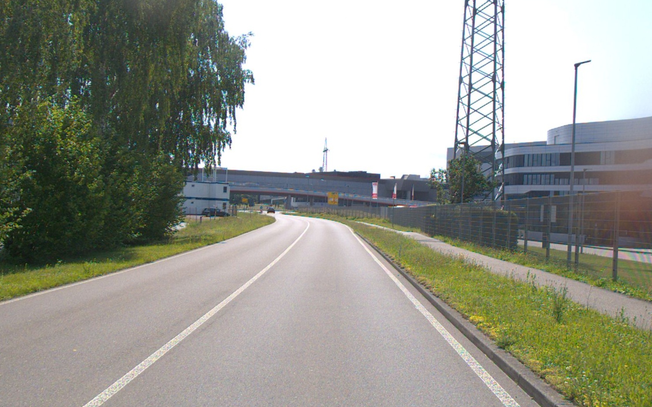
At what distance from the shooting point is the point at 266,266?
62.5 ft

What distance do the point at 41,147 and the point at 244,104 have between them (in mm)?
21224

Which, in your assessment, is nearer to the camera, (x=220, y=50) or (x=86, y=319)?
(x=86, y=319)

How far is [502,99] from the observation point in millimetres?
63400

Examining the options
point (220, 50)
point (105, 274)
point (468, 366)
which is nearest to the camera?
point (468, 366)

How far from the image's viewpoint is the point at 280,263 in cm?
2005

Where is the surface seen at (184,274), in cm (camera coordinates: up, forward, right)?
(-161, 1698, -337)

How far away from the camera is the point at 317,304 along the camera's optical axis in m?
11.5

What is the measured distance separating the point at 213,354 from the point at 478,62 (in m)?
60.4

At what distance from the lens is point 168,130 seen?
3468 cm

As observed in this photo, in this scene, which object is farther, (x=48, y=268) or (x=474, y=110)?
(x=474, y=110)

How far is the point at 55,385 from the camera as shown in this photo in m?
6.17

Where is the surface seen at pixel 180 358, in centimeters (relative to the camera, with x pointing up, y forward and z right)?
(-152, 736, -150)

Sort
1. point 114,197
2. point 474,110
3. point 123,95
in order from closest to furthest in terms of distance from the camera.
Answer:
point 114,197, point 123,95, point 474,110

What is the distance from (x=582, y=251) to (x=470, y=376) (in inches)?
470

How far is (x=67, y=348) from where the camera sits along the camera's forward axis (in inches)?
305

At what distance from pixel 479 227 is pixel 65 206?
17822 mm

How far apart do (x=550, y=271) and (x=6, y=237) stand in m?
13.1

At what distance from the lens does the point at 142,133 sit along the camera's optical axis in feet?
99.2

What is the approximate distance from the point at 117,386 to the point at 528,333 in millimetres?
4429

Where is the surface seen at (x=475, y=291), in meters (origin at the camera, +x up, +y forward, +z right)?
(-1.37, 11.61, 2.43)

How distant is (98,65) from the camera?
24.9 m

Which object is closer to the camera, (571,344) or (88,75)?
(571,344)
